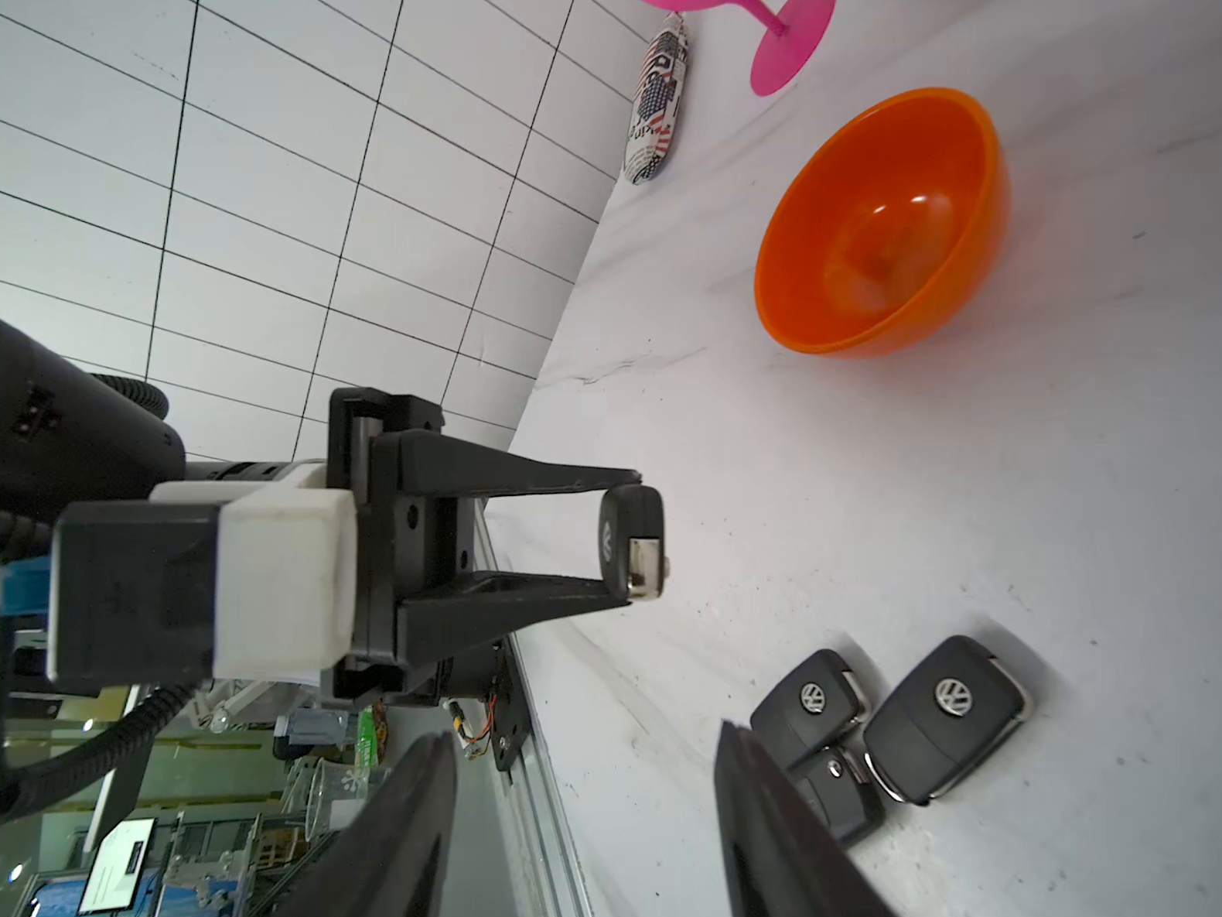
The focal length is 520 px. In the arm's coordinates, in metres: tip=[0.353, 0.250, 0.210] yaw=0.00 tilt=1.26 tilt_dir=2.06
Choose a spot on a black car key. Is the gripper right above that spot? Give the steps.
Black car key: pixel (958, 704)
Where the gripper would land: (1025, 781)
Gap right in the picture ≈ -0.007 m
Gap up in the picture ≈ 0.023 m
Picture right, in the arm's axes = (cos(yaw), sin(yaw)) = (cos(0.00), sin(0.00)) = (1.000, 0.000)
Picture up, in the arm's axes = (-sin(yaw), cos(yaw)) = (0.000, 1.000)
Move = gap right · picture right + gap up · picture up = -0.007 · (1.000, 0.000) + 0.023 · (0.000, 1.000) = (-0.007, 0.023) m
Goal = tip + move = (0.353, 0.250) + (-0.007, 0.023) = (0.346, 0.273) m
Length of the move = √((-0.007)² + 0.023²) = 0.024 m
Lined up (within 0.02 m)? 0.024 ≥ 0.02, so no
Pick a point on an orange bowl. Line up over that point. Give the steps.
Orange bowl: pixel (881, 246)
Where the gripper would land: (1025, 781)
Gap right in the picture ≈ 0.028 m, ignoring height (the point only appears left of the landing spot because of the viewpoint)
Gap up in the picture ≈ 0.226 m
Picture right, in the arm's axes = (cos(yaw), sin(yaw)) = (cos(0.00), sin(0.00)) = (1.000, 0.000)
Picture up, in the arm's axes = (-sin(yaw), cos(yaw)) = (0.000, 1.000)
Move = gap right · picture right + gap up · picture up = 0.028 · (1.000, 0.000) + 0.226 · (0.000, 1.000) = (0.028, 0.226) m
Goal = tip + move = (0.353, 0.250) + (0.028, 0.226) = (0.381, 0.476) m
Length of the move = √(0.028² + 0.226²) = 0.228 m
Lined up before the move (within 0.02 m)? 0.228 ≥ 0.02, so no
